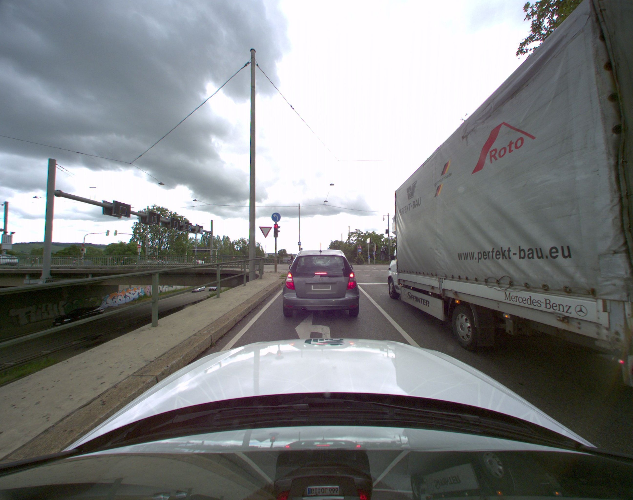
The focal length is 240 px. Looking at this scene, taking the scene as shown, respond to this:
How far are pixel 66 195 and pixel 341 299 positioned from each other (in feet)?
78.0

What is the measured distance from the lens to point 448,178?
3.73 metres

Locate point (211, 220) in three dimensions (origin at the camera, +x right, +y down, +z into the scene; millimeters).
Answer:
(-19382, -4951, 41827)

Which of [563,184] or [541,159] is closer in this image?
[563,184]

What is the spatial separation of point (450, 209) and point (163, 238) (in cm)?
8806

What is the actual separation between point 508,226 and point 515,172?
54 cm

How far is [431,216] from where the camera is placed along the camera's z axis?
4257mm

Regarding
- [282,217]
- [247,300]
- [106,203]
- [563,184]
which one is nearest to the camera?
[563,184]

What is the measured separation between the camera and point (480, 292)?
2.96 m

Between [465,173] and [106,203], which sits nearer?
[465,173]

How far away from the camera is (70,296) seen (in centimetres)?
3195

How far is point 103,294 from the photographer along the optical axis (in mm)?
36876

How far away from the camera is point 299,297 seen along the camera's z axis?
5181mm

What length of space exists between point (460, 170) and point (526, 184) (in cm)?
126

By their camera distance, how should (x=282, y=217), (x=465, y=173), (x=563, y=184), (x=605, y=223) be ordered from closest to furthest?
(x=605, y=223) → (x=563, y=184) → (x=465, y=173) → (x=282, y=217)

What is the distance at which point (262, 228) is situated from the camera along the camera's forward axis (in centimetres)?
1528

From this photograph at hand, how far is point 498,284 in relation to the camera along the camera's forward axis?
2646 millimetres

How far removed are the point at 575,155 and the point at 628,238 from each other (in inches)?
27.3

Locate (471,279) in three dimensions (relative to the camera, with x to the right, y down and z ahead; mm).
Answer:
(2002, 411, 3138)

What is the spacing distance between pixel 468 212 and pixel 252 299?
5417 millimetres

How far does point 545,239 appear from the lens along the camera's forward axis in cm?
209

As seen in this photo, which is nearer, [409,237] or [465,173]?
[465,173]

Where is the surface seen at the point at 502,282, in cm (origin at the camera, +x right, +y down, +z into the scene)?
(200, 37, 261)
